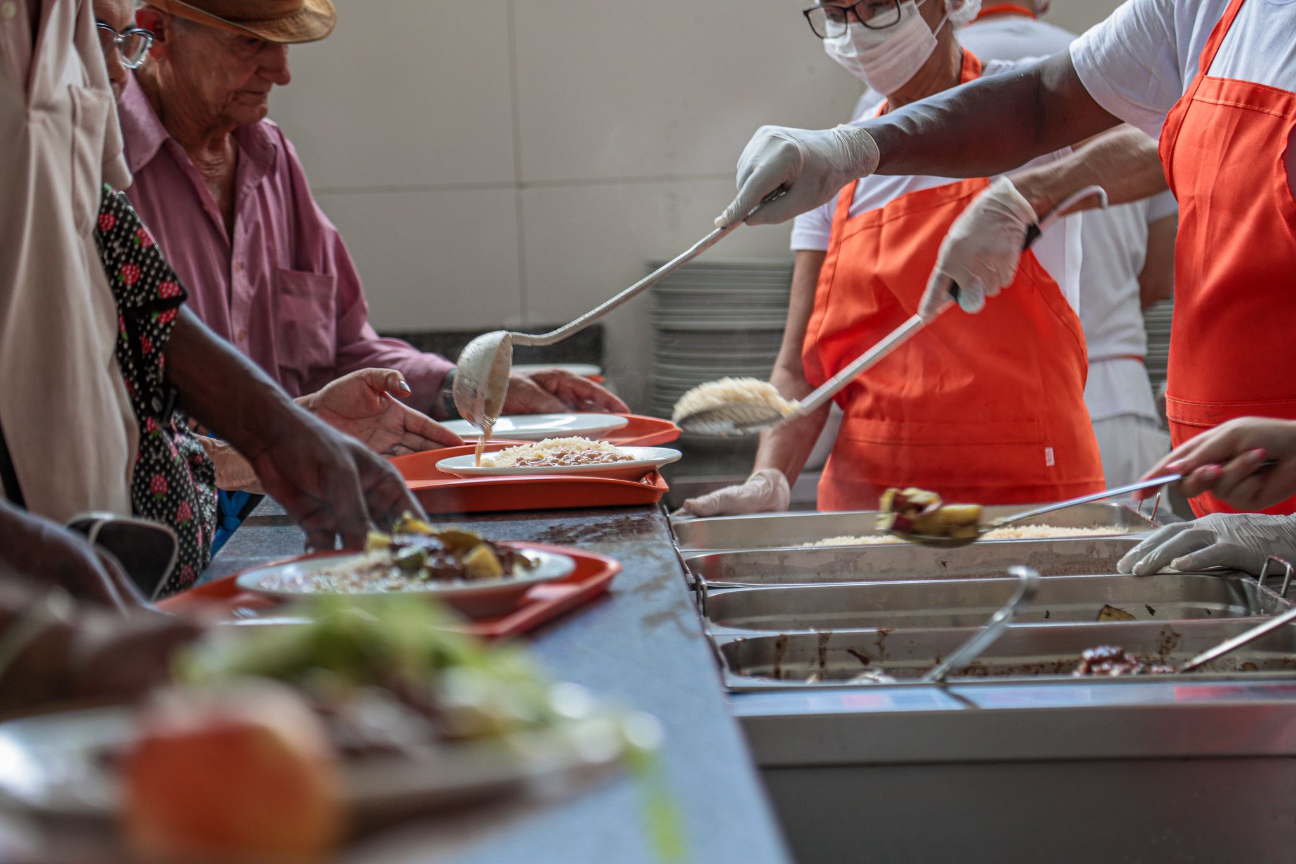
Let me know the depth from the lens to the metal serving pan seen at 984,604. ~1.44 m
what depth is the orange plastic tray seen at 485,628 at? ~1.10 m
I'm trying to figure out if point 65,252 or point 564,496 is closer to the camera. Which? Point 65,252
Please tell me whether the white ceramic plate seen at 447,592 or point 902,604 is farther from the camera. Point 902,604
